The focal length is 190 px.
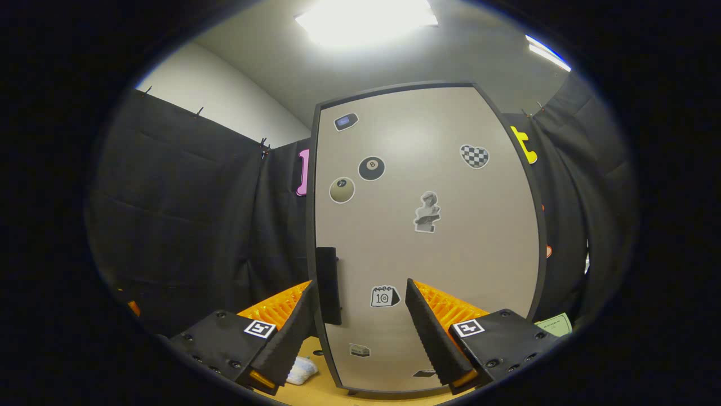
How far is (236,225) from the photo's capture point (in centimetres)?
87.8

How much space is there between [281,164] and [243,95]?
5.300 feet

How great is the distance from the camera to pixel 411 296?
0.415 ft

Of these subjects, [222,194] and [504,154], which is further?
[222,194]

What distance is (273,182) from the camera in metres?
1.10

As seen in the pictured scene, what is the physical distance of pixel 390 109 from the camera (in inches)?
11.78

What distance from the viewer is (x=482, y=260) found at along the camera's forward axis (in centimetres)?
19.6

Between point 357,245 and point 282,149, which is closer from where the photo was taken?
point 357,245

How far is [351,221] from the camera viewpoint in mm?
270

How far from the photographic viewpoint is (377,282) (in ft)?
0.77

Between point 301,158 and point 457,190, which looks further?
point 301,158

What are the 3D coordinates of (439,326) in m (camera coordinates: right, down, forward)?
(0.043, 0.074, 0.072)

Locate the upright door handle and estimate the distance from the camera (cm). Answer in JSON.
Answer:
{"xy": [328, 285], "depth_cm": 23.5}

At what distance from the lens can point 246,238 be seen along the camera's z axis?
913mm

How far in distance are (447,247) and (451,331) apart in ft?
0.56

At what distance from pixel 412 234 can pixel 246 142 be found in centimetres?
147.0

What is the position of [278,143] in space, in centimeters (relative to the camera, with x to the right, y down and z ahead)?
(-109.1, -94.8, 205.7)

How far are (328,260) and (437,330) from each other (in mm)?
200
